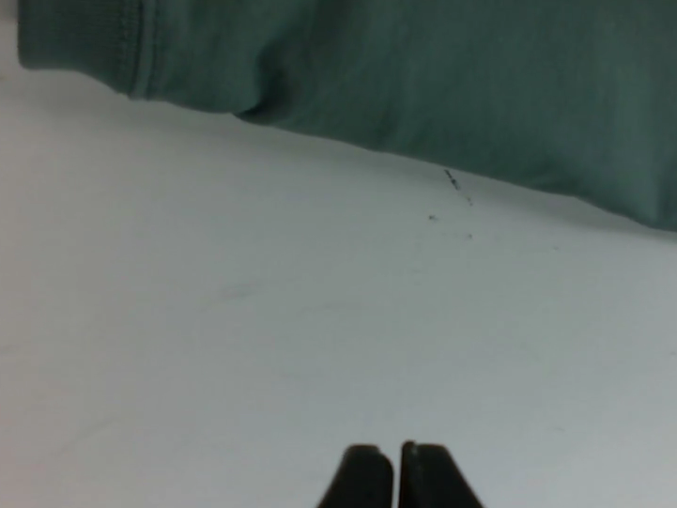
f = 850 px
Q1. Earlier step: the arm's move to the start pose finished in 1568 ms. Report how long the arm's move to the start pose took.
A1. The move to the start pose took 1568 ms.

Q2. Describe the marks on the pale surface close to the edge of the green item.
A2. small dark specks and a short streak

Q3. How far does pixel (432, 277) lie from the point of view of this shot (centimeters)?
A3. approximately 26.9 centimetres

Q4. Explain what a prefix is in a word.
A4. A prefix is a group of letters added to the start of a word to change its meaning.

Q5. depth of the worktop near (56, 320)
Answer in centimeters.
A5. approximately 23.2 centimetres

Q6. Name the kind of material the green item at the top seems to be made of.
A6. soft fabric

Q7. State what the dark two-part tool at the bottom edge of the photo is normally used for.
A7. gripping and picking up objects

